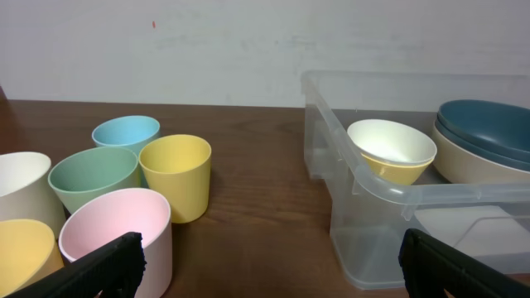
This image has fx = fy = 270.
1. Suppose a toy car drives from the yellow cup at (175,156) straight to the photo's left side. Does it have to cross the middle of the photo?
a) no
b) yes
a
2. If someone accidentally deleted half the image and the yellow cup at (175,156) vanished, which half went, right or left?
a) left
b) right
a
